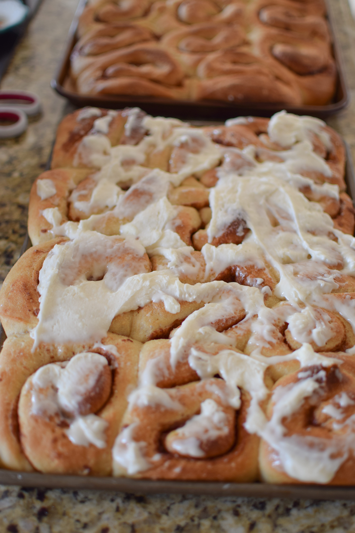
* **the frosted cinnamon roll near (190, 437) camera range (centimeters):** 43.2
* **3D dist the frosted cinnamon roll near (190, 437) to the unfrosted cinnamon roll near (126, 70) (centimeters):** 43.1
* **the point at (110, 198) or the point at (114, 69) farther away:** point at (114, 69)
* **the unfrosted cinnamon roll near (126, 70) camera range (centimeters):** 71.3
